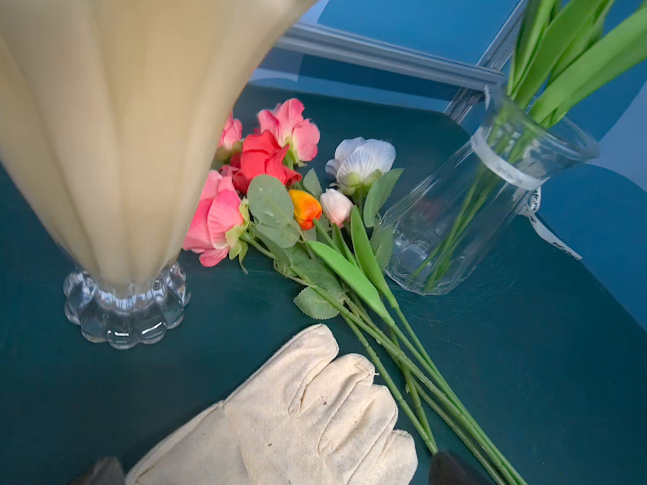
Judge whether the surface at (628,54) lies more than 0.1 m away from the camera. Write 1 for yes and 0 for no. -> 1
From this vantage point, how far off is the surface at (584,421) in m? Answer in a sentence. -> Seen from the camera, the surface at (584,421) lies at a depth of 0.363 m.
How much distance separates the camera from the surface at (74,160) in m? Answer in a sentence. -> The distance from the camera to the surface at (74,160) is 0.097 m.
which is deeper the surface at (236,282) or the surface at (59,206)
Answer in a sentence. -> Checking the surface at (236,282) against the surface at (59,206), the farther from the camera turns out to be the surface at (236,282).
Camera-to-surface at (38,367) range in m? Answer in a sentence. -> From where the picture was taken, the surface at (38,367) is about 0.175 m away.
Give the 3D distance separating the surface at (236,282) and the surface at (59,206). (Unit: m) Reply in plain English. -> Straight-line distance, the surface at (236,282) to the surface at (59,206): 0.169 m.
